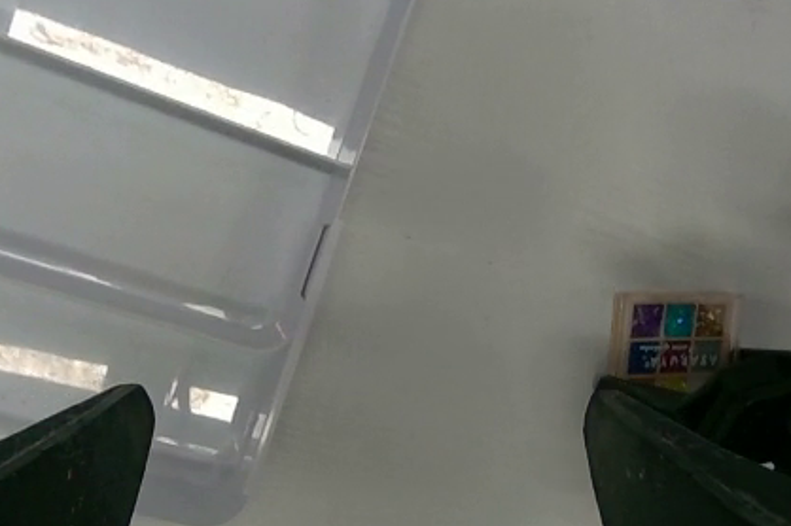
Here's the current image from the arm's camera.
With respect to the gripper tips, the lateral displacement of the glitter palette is 5.8 inches to the right.
